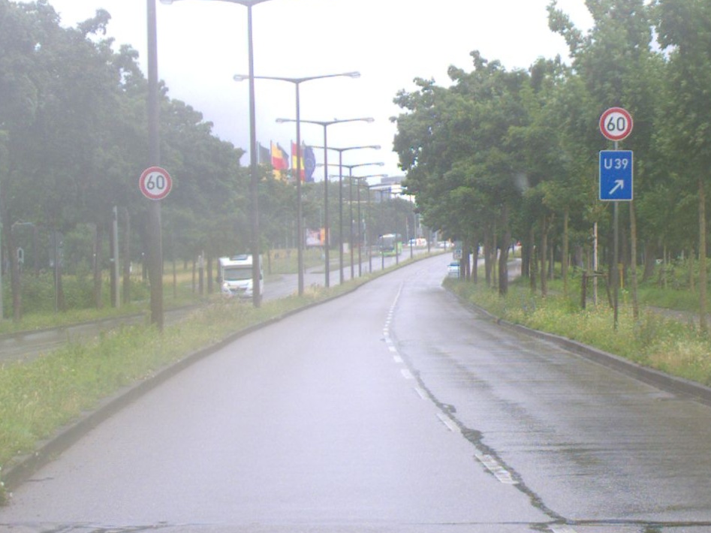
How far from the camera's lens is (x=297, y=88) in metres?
46.9

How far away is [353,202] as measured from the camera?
47.0 metres

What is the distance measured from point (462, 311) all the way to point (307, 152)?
13.3ft

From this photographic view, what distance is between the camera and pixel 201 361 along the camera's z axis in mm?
39406

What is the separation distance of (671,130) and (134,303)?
1092 cm

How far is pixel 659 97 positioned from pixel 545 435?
6968 mm

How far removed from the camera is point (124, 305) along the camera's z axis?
4693 centimetres

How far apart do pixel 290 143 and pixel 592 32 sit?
283 inches

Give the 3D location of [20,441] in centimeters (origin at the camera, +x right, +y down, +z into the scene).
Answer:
(-248, 129, 1901)

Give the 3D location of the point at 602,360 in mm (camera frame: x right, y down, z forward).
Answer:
(4490, 1696, 46794)

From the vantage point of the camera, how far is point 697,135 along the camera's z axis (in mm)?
40665

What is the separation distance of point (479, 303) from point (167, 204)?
19.6 feet

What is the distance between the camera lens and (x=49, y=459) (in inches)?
742

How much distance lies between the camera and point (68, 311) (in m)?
46.8

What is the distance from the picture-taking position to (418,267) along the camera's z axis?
47163 mm

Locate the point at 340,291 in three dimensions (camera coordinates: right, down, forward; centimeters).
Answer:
(-28, 46, 4695)

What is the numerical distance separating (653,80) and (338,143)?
21.2 ft

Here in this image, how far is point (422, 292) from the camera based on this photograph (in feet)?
154
